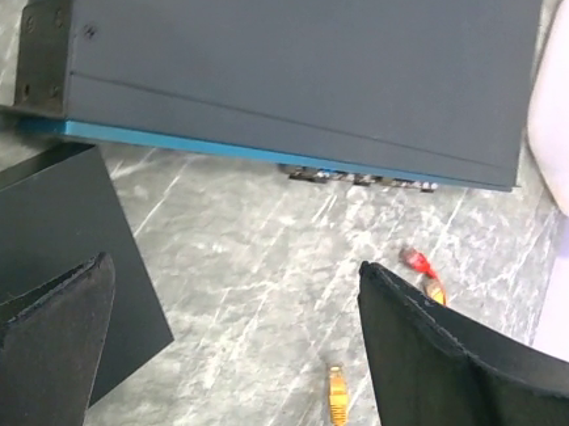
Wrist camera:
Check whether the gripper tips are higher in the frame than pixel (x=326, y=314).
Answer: yes
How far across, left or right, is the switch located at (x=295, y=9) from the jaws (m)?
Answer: 0.023 meters to the right
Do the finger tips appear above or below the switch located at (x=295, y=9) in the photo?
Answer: below
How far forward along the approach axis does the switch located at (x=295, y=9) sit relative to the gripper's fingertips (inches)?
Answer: 5.6 inches
